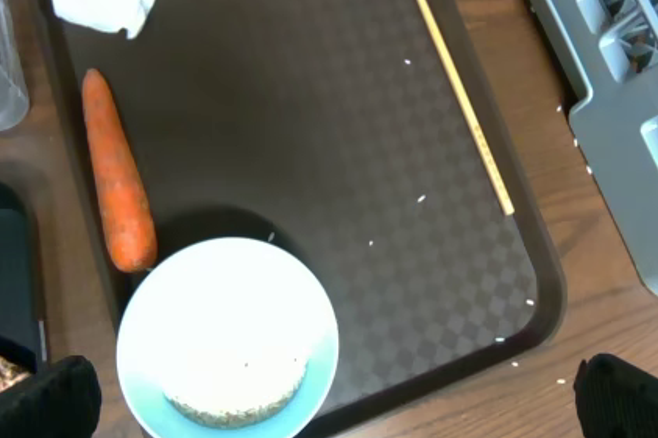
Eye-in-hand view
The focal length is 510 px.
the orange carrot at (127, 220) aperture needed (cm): 2.4
